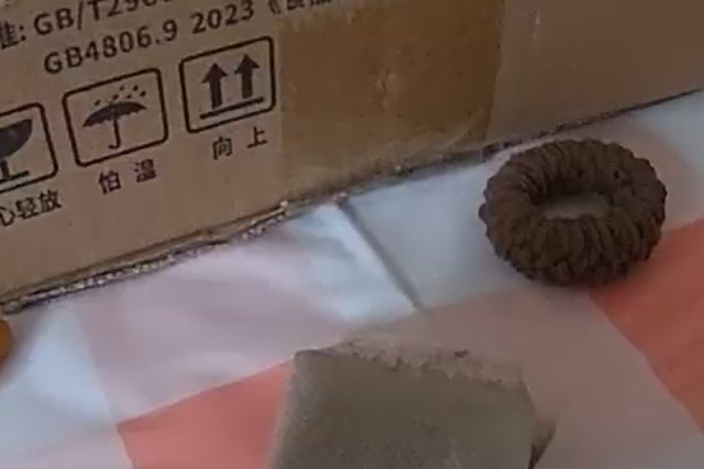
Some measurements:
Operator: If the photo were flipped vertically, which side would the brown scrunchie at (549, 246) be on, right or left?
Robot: Right
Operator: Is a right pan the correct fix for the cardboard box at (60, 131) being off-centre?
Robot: No
